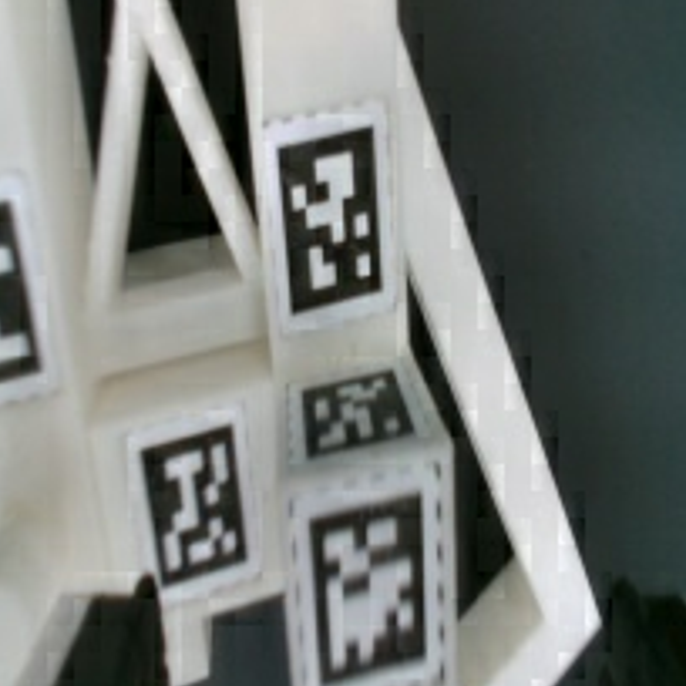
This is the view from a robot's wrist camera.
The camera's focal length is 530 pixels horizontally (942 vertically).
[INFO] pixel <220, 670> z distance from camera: 24.0 centimetres.
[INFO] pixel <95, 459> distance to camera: 11.2 centimetres.
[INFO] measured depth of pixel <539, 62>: 20.8 centimetres.
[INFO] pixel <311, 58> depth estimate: 10.3 centimetres.
